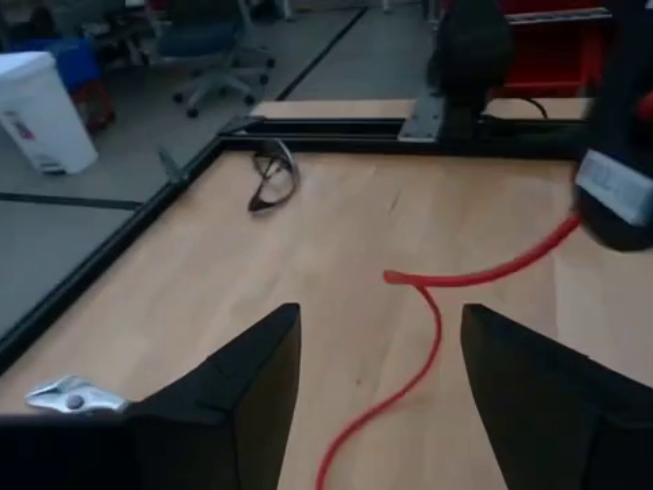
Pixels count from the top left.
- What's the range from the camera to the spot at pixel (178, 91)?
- 315.9 centimeters.
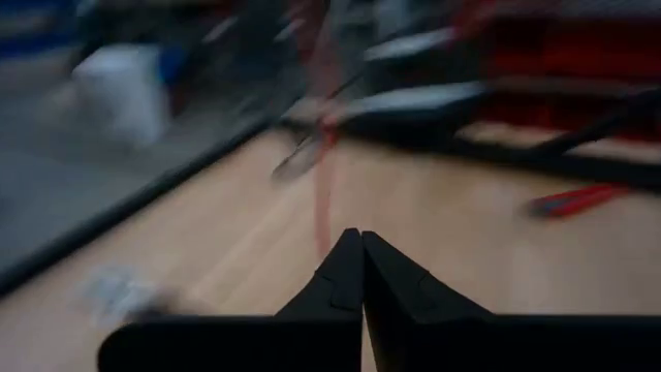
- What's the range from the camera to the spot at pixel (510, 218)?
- 42.9 centimeters.
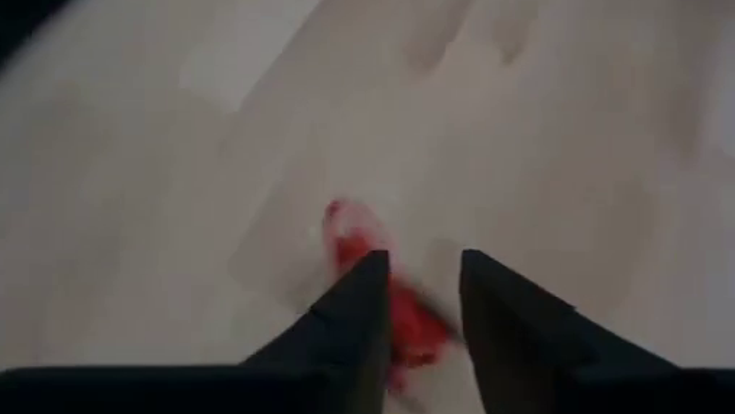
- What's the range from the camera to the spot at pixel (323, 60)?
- 27.6 centimeters.
